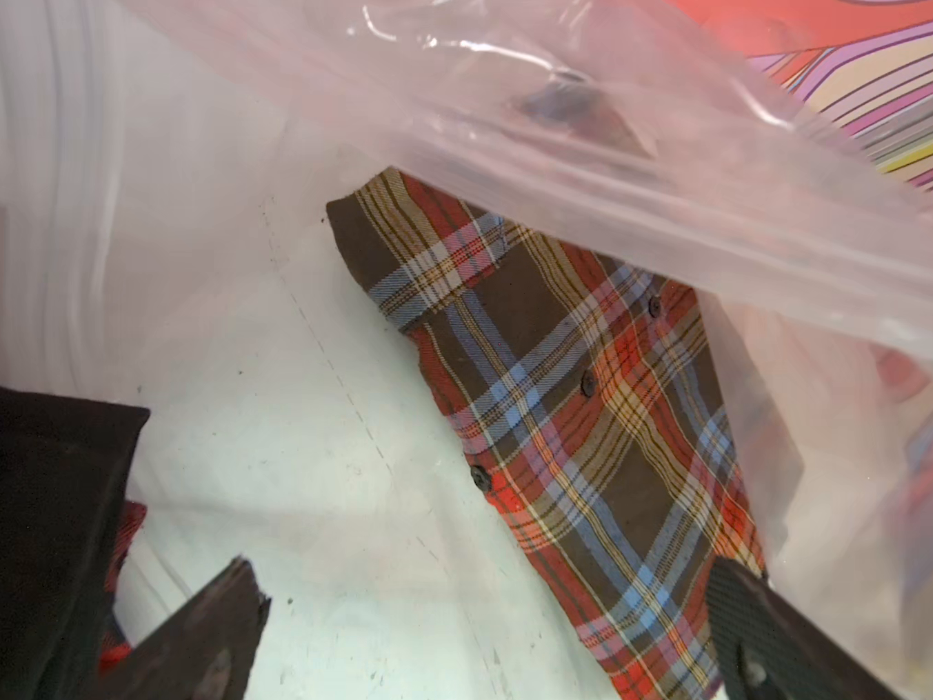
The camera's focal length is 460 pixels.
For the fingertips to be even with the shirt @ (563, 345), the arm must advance 6.3 in.
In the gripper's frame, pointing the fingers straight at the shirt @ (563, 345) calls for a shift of 1.8 in to the right and 1.4 in down.
